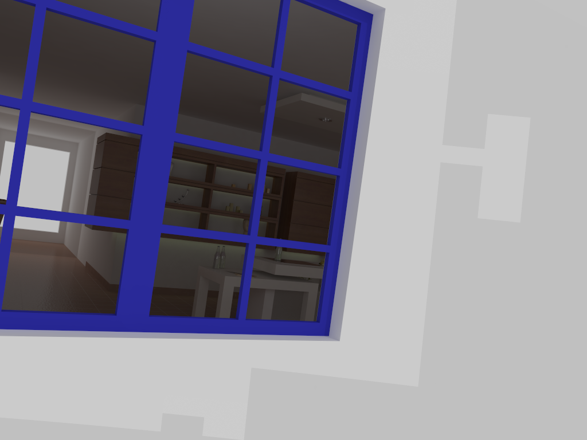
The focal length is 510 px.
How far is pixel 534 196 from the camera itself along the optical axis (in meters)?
2.71

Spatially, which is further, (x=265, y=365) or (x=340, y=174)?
(x=340, y=174)

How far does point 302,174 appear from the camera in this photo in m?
7.57

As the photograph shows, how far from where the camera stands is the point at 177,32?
1.83 m

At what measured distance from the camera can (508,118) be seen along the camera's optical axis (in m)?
2.59

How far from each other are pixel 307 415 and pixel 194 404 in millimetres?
499

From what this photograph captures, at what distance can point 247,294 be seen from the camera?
202cm

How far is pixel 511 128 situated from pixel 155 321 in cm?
197

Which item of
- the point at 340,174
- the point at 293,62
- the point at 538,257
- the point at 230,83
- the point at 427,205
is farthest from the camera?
the point at 230,83

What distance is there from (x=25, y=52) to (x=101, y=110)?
8.55 feet

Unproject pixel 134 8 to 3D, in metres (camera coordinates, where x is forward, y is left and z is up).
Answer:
(3.49, 1.09, 1.45)

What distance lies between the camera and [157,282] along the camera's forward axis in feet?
22.9

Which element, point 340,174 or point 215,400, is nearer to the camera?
point 215,400

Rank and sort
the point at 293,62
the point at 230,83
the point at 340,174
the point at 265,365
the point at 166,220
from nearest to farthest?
the point at 265,365
the point at 340,174
the point at 293,62
the point at 230,83
the point at 166,220

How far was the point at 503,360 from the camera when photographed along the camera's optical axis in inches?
105

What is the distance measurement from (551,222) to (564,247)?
0.19 m

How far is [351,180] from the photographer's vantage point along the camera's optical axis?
7.30 ft

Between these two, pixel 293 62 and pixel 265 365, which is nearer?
pixel 265 365

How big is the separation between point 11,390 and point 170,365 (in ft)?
1.61

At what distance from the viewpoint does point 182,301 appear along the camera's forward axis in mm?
6711

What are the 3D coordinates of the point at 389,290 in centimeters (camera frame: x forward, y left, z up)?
(226, -43, -32)

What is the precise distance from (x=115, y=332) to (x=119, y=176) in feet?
16.0

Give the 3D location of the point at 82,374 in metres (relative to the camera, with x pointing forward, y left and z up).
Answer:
(1.66, 0.69, -0.50)
